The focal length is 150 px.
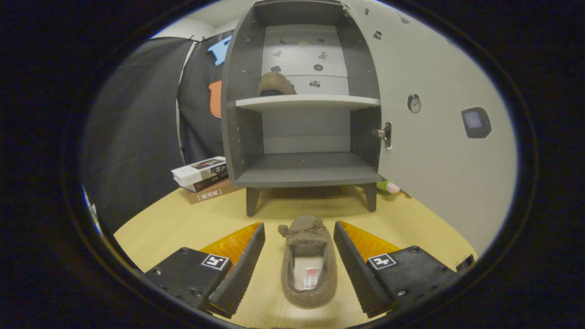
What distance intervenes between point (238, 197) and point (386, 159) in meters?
0.48

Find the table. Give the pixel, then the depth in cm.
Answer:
(183, 219), 35.2 cm

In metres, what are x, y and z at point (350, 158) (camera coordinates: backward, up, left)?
(-0.467, 0.046, -0.172)

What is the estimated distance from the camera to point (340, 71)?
1.466ft

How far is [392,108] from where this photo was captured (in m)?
0.23

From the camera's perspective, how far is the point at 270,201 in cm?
47.2

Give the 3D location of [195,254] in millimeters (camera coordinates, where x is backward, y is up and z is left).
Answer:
(-67, -65, 68)

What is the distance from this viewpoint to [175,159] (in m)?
0.75

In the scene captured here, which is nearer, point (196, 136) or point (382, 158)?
point (382, 158)

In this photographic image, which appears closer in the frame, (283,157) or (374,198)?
(374,198)

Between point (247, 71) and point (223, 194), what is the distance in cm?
50.3

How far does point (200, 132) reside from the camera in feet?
2.45

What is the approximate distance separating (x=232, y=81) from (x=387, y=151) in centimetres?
39.6

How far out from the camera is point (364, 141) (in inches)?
16.73

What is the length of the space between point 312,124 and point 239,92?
29.8cm

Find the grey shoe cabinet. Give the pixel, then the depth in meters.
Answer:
[305,171], 0.379 meters

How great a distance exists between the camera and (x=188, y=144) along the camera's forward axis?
2.557 ft

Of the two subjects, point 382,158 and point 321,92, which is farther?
point 321,92

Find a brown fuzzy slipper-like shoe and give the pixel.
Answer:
(308, 263)

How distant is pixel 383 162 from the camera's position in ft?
0.97
